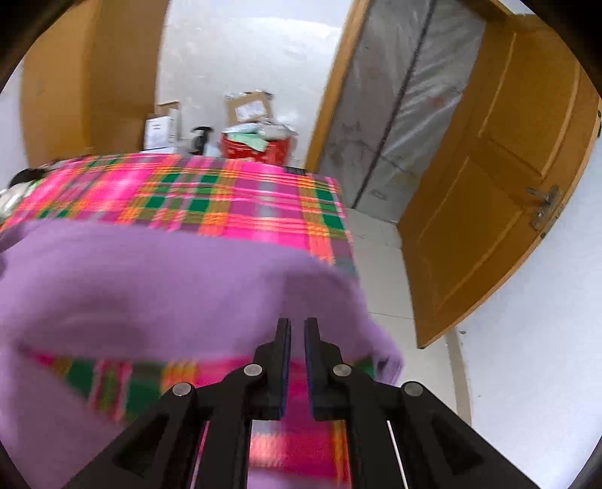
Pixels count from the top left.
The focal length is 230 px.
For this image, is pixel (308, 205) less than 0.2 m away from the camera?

no

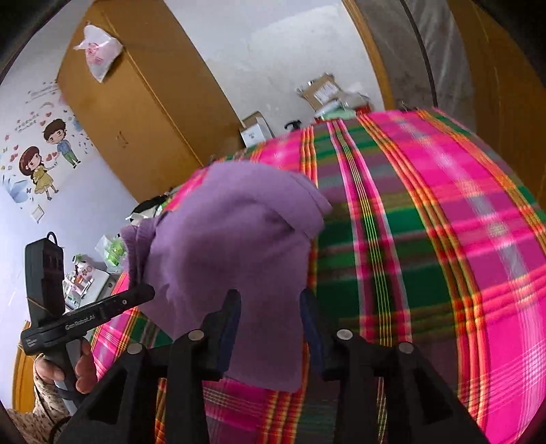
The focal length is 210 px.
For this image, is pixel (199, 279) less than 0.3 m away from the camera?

yes

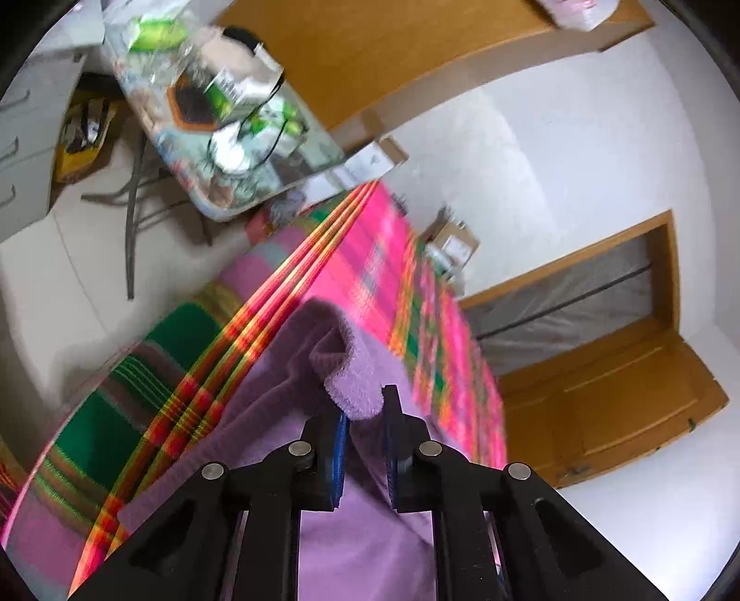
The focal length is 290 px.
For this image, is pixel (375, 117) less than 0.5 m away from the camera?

no

